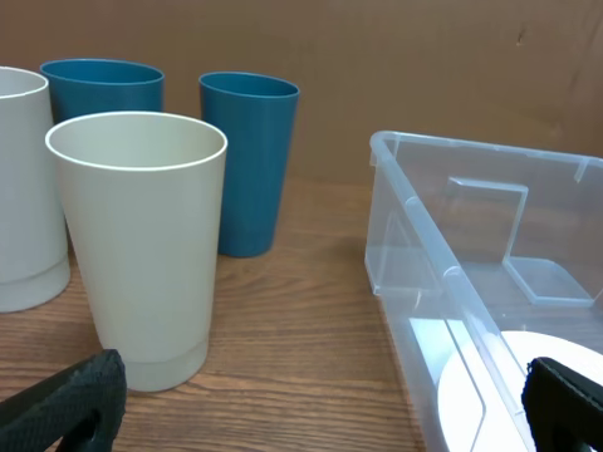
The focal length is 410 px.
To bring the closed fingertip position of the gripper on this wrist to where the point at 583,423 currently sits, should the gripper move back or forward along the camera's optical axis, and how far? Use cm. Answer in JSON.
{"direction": "back", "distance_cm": 2.4}

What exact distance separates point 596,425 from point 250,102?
313mm

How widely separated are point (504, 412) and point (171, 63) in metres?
0.54

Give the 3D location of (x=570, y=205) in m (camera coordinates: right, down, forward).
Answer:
(0.302, -0.023, 0.435)

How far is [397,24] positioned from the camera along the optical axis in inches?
20.02

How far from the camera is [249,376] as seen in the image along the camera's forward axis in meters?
0.30

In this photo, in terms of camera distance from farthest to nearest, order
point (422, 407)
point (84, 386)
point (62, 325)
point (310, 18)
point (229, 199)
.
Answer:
point (310, 18), point (229, 199), point (62, 325), point (422, 407), point (84, 386)

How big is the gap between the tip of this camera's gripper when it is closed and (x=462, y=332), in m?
0.12

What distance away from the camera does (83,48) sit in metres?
0.53

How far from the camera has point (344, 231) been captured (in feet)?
1.62

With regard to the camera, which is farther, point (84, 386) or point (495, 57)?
point (495, 57)

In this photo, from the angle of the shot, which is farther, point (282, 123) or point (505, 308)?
point (505, 308)

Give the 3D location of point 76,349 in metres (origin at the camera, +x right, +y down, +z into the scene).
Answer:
(-0.162, 0.089, 0.303)

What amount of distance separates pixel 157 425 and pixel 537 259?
43.7 centimetres

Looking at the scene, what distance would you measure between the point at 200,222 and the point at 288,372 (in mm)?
140

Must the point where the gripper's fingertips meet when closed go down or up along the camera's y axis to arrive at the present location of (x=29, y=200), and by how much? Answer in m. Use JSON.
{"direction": "up", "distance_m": 0.052}

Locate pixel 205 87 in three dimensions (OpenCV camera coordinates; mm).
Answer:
(-78, -114, 341)

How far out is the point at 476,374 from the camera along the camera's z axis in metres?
0.17

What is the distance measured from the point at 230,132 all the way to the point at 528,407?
1.005 ft

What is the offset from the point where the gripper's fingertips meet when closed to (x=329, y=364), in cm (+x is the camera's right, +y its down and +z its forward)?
(1.7, 7.3, 21.8)

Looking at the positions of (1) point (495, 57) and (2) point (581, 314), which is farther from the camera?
(1) point (495, 57)

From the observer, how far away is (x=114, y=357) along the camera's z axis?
0.10 meters

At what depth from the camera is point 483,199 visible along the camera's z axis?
1.394ft

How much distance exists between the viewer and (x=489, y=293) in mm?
412

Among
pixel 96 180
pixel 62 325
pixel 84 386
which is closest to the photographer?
pixel 84 386

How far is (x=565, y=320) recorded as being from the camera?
0.39m

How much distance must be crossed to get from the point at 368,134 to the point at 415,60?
116 millimetres
